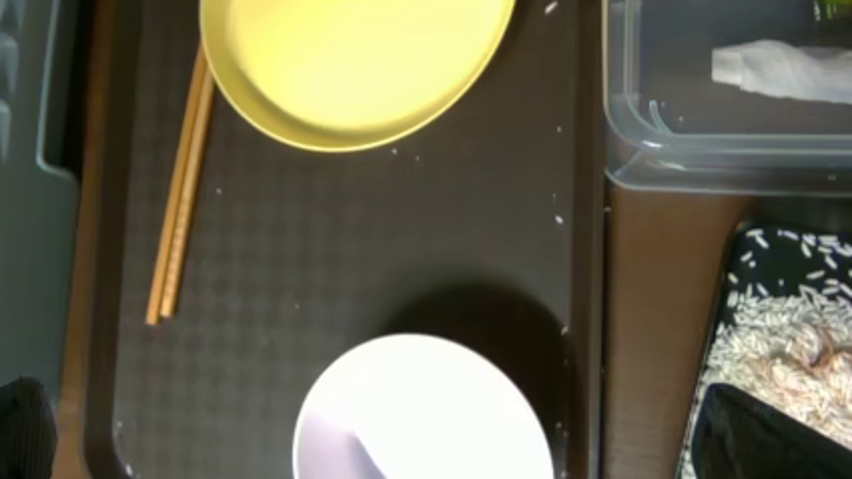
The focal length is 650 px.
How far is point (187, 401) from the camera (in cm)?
38.6
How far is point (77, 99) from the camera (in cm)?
43.4
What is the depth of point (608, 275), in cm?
30.9
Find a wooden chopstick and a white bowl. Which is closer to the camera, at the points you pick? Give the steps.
Wooden chopstick: pixel (163, 293), depth ≈ 39.4 cm
White bowl: pixel (421, 463), depth ≈ 32.3 cm
Compare the depths: 32.3 < 39.4
Closer: white bowl
